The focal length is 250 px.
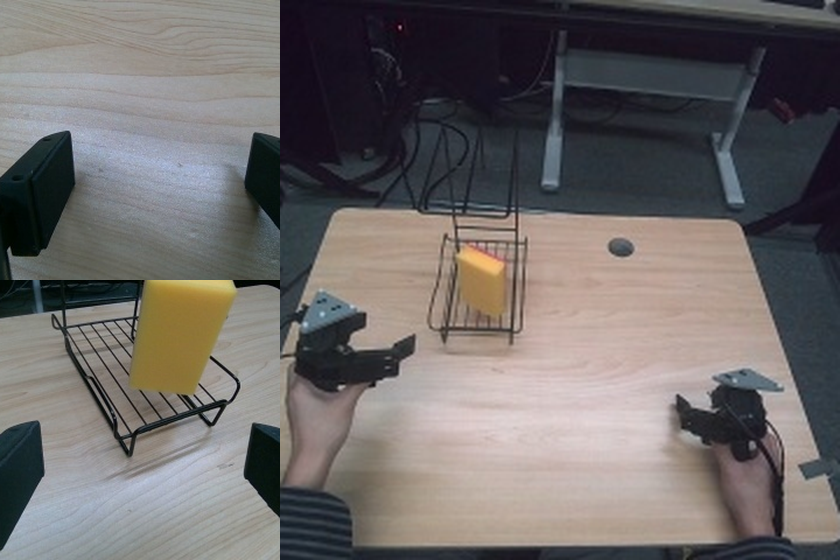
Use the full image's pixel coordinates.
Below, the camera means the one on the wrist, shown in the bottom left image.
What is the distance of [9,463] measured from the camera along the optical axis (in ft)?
0.23

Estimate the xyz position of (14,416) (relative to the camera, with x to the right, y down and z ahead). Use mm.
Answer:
(-134, -3, 259)

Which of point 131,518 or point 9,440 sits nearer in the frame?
point 9,440

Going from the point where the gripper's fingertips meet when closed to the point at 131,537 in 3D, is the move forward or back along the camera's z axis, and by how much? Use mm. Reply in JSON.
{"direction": "forward", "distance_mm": 90}

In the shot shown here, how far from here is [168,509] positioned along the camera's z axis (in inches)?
8.86

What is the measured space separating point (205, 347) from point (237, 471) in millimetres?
128

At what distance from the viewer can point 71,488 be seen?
22.1cm

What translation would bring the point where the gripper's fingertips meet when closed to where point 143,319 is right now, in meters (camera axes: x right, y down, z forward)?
(0.002, -0.090, 0.093)

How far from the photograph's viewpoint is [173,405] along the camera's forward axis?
31.0 centimetres

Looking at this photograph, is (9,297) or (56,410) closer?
(56,410)

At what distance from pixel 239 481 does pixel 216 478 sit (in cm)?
2.4

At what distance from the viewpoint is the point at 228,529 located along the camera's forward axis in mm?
223

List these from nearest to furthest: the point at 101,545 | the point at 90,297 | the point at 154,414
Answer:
the point at 101,545, the point at 154,414, the point at 90,297

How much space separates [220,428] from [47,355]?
0.790 ft

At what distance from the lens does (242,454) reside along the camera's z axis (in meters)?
0.28

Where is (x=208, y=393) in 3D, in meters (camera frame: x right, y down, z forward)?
(0.086, -0.034, 0.332)

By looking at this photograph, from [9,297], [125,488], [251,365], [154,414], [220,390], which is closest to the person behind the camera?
[125,488]

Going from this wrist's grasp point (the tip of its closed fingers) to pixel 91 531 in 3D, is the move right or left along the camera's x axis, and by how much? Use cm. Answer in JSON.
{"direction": "left", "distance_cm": 3.9}

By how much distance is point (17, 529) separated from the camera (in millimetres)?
192

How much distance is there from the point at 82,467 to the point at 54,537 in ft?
0.21

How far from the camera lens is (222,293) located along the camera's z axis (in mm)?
193

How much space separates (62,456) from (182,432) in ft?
0.43

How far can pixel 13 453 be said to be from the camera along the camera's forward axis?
0.07 meters

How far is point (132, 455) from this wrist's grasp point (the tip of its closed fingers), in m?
0.14

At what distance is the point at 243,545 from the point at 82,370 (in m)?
0.25

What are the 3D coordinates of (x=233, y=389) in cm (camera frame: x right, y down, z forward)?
(12.5, -4.1, 35.0)
